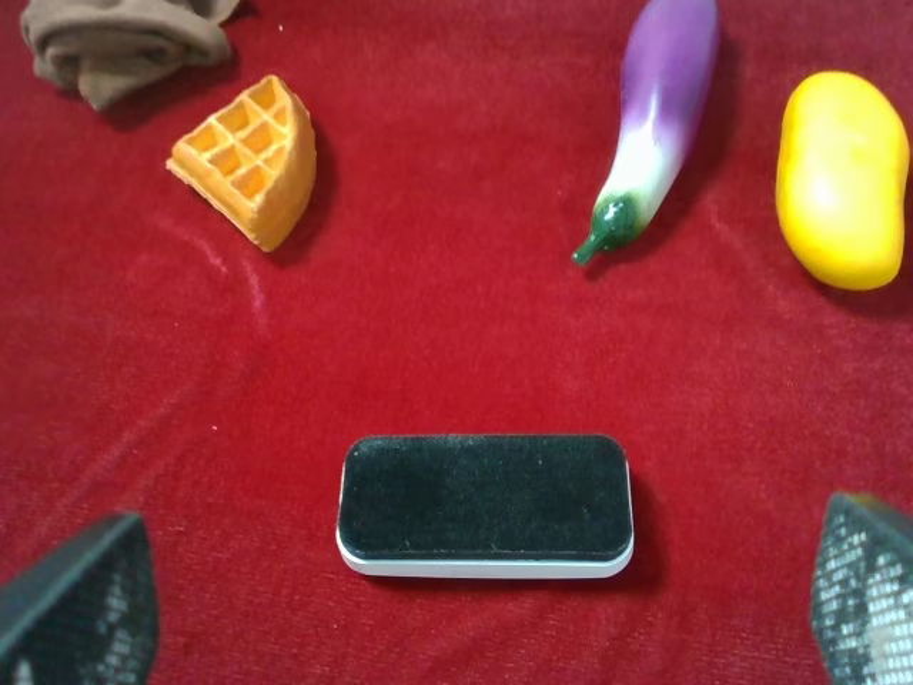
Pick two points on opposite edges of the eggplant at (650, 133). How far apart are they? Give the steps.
Actual size ≈ 4.0 cm
Edge pixels: (619, 125), (693, 144)
Size in the image = √((693 − 619)² + (144 − 125)²) = 76 px
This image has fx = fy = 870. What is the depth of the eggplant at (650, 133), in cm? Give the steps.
Distance = focal length × actual size / size in the image = 870 × 4.0 / 76 = 45.8 cm
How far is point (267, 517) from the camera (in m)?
0.41
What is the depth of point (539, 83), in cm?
53.1
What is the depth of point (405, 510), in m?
0.37
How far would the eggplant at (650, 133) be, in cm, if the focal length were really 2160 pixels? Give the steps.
Distance = focal length × actual size / size in the image = 2160 × 4.0 / 76 = 113.7 cm
